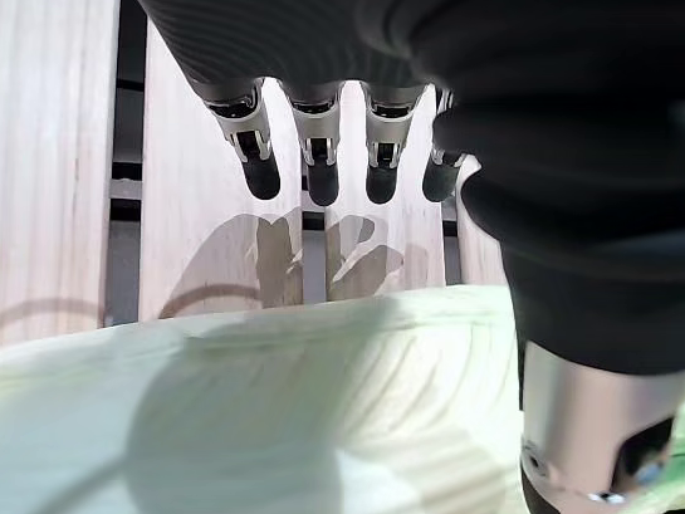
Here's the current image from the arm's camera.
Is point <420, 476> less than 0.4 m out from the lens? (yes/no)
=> Yes
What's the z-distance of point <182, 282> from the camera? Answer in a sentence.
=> It's 0.160 m away.
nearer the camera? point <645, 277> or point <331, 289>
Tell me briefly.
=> Looks like point <645, 277>.
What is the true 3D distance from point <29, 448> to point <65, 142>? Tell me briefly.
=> approx 0.109 m
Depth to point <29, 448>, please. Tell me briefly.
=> About 0.121 m from the camera.
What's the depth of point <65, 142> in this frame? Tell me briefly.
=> Depth: 0.156 m.
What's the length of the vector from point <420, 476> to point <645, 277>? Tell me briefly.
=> Around 0.137 m, point to point.
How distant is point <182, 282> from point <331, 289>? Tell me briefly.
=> roughly 0.062 m
